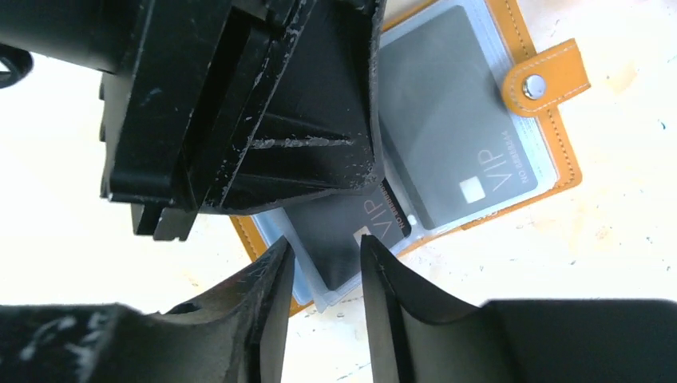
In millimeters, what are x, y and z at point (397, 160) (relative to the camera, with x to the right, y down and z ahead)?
(27, -15, 161)

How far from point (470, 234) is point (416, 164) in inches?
2.04

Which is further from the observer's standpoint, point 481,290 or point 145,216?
point 481,290

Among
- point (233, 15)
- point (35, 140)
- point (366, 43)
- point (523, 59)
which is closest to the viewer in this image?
point (233, 15)

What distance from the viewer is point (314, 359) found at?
183mm

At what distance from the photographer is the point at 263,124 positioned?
3.40 inches

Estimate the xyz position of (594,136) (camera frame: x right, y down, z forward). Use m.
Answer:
(0.132, -0.030, 0.177)

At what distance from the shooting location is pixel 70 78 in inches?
6.40

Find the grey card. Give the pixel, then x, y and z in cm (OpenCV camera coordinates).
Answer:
[455, 120], at (5.1, -3.2, 15.0)

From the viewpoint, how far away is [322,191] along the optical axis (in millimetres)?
123

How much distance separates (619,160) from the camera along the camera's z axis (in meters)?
0.179

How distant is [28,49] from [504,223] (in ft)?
0.621

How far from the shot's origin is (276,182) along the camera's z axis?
4.25 inches

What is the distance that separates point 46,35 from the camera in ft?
0.185

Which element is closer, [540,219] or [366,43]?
[366,43]

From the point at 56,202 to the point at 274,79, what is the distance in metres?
0.163

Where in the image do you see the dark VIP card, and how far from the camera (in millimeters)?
[351, 231], 158 millimeters

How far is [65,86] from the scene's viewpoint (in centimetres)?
16.3

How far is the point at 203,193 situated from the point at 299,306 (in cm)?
11.2
